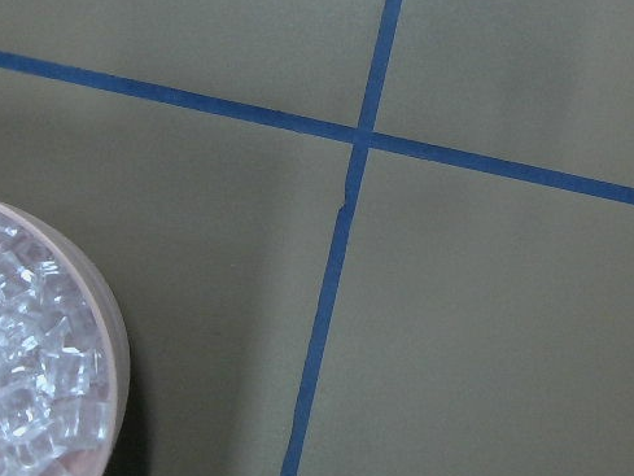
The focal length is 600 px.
The distance from the camera to the spot at pixel (x=602, y=3) is 14.0 inches.
Seen from the camera, the spot at pixel (x=226, y=52) lies at a depth of 14.6 inches.
The depth of the spot at pixel (x=520, y=379) is 14.8 inches.
